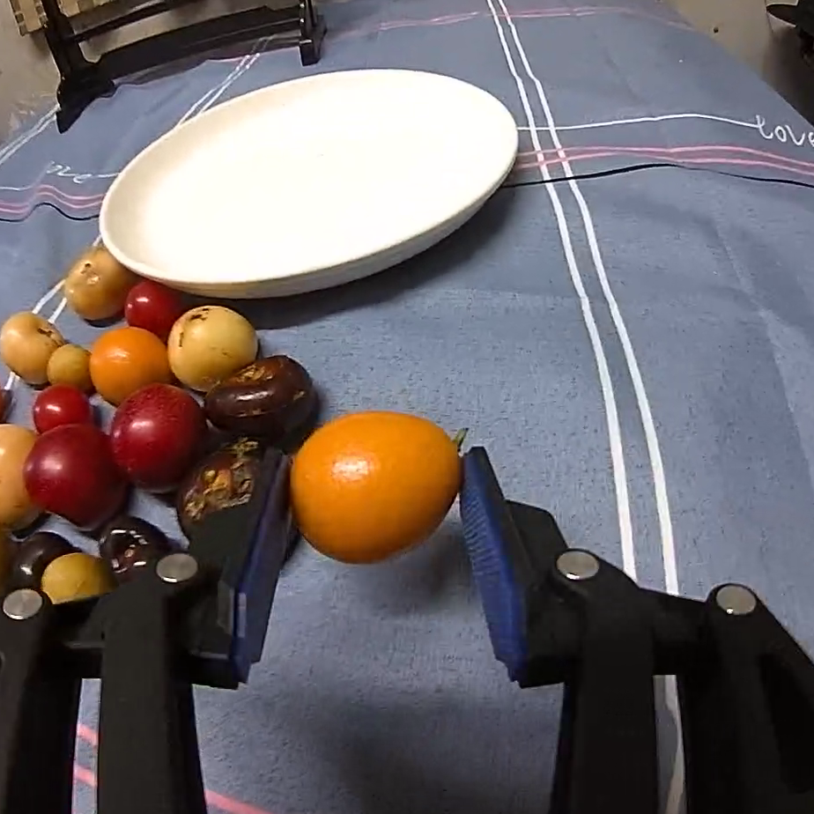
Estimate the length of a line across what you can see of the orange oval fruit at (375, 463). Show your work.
Physical span ≈ 3.5 cm
Opposite edges: (375, 410), (375, 562)
Span in pixels = 562 − 410 = 152 px
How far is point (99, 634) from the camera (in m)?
0.062
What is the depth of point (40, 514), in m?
0.191
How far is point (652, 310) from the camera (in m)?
0.213
